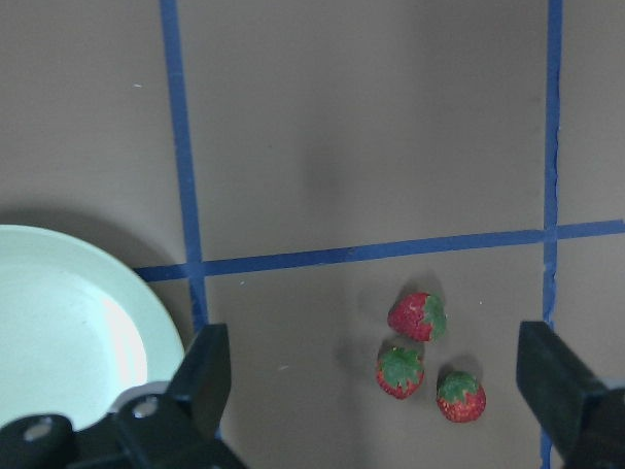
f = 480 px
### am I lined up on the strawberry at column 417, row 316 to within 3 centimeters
No.

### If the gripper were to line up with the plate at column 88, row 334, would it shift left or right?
For the plate at column 88, row 334, it's left.

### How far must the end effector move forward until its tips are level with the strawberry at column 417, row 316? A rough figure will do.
14 centimeters along the approach axis.

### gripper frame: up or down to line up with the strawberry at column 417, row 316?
Move down.

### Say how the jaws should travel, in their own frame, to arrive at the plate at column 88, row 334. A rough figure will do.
It's 17 centimeters left, 6 centimeters down and 13 centimeters forward in the gripper's frame.

